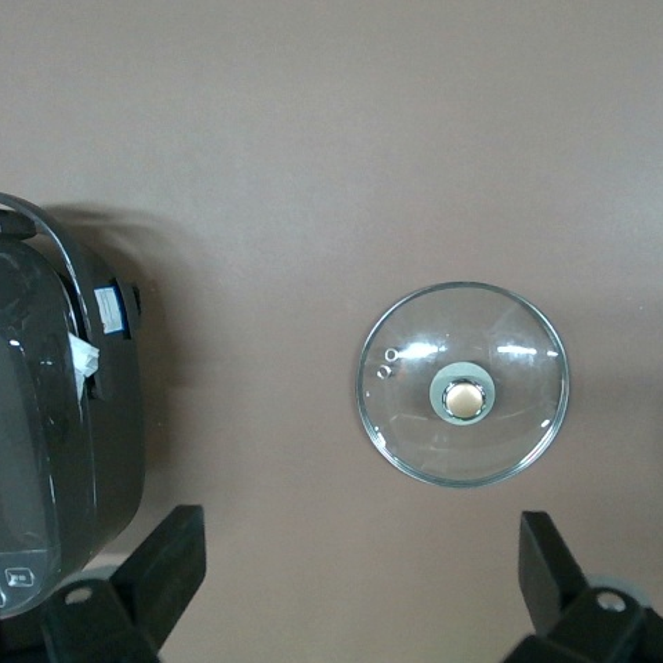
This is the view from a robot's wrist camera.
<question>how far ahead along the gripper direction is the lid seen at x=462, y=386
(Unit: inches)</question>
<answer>15.5 inches</answer>
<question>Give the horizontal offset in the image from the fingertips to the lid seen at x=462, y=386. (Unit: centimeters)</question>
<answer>7.8 centimeters to the right</answer>
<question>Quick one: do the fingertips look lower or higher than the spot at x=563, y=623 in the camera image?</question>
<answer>higher</answer>
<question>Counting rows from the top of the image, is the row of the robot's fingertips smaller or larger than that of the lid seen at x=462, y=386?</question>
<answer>larger</answer>
